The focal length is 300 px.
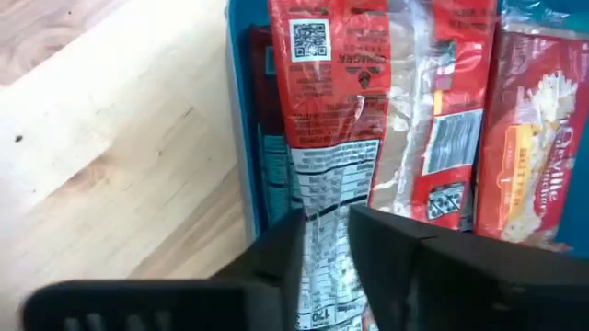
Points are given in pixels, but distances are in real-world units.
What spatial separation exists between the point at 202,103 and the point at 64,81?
0.059 m

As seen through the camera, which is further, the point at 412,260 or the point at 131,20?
the point at 131,20

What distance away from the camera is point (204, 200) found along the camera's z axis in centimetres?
17.0

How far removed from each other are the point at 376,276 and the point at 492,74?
138 mm

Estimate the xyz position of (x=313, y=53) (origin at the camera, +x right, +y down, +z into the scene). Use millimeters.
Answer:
(6, -43, 110)

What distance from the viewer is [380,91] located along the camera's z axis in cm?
12.3

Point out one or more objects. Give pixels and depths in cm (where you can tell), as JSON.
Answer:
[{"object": "long red bag", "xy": [332, 92], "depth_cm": 11.6}, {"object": "blue wall", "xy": [237, 109]}]

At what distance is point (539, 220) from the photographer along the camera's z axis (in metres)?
0.207

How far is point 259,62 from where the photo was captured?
0.406 ft

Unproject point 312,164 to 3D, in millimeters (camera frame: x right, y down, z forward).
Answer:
(6, -2, 120)

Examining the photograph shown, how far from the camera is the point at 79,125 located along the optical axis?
13.9 cm

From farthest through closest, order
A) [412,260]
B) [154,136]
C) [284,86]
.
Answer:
[154,136], [284,86], [412,260]

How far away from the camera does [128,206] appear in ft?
0.509

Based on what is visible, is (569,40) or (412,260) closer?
(412,260)

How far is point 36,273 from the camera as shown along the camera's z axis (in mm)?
146

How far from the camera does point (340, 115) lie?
11.9cm

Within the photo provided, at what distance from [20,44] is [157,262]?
12.0 cm

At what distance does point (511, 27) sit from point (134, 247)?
9.24 inches
